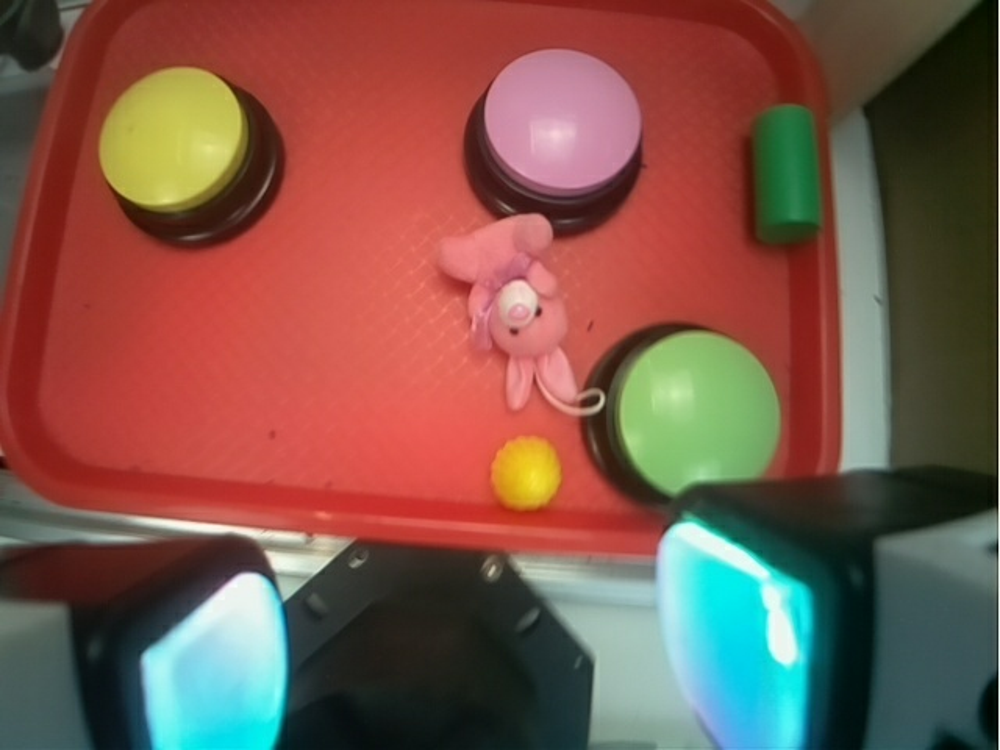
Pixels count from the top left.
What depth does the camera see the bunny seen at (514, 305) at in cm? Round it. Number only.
25

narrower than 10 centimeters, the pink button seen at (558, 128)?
yes

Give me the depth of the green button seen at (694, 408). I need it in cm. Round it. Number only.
23

